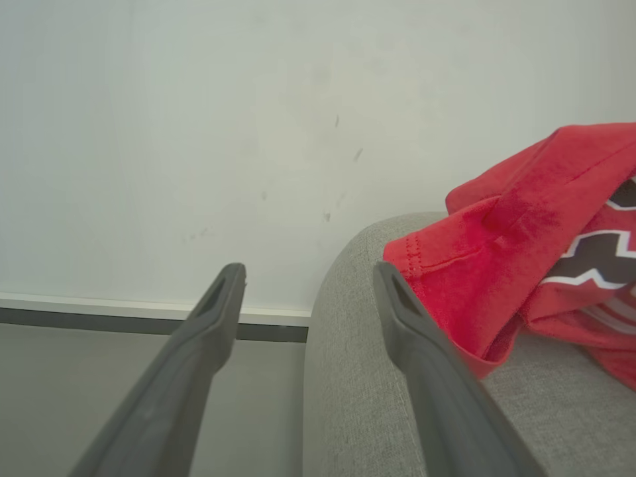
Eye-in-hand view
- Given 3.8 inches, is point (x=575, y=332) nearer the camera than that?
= no
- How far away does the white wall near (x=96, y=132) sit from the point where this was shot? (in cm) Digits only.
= 40.3
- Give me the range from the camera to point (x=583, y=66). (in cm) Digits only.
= 36.7
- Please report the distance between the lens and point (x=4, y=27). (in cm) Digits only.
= 35.1
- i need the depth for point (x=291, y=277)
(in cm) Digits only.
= 50.2
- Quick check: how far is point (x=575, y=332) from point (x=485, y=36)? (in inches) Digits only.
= 13.9
